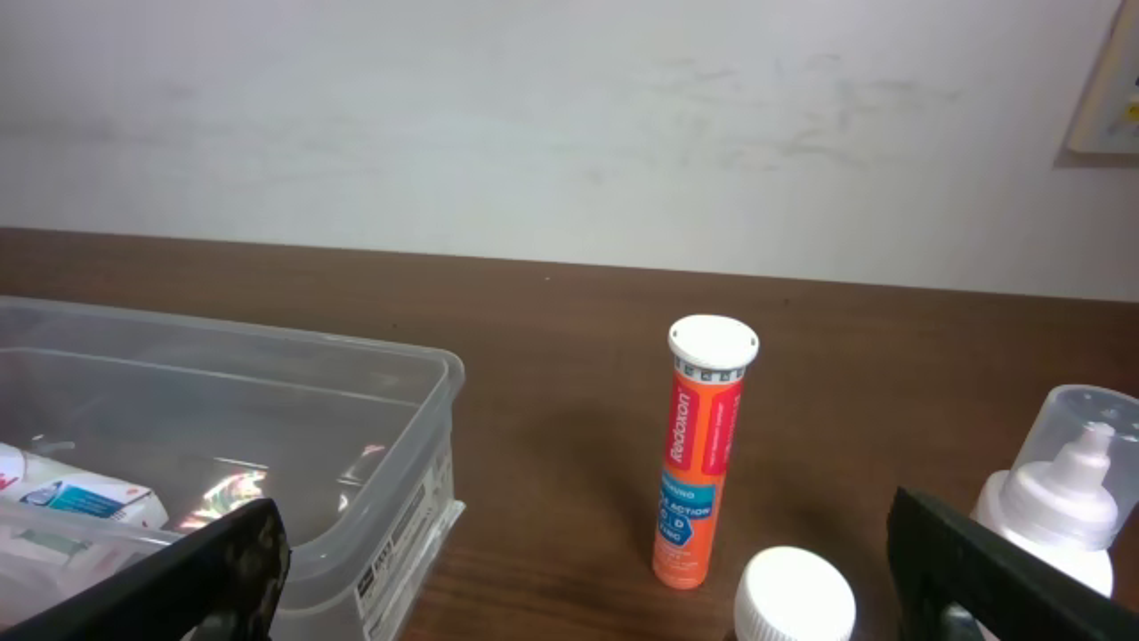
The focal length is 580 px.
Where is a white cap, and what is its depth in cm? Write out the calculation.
Location: (792, 595)
Opposite edges: (737, 593), (851, 593)
Size in the image = 851 − 737 = 114 px
Actual size ≈ 3.0 cm
Depth = focal length × actual size ÷ size in the image = 580 × 3.0 ÷ 114 = 15.3 cm
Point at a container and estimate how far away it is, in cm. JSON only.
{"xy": [714, 344], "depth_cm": 21.9}
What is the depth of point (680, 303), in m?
0.55
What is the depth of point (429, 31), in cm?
53.7
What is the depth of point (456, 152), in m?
0.59
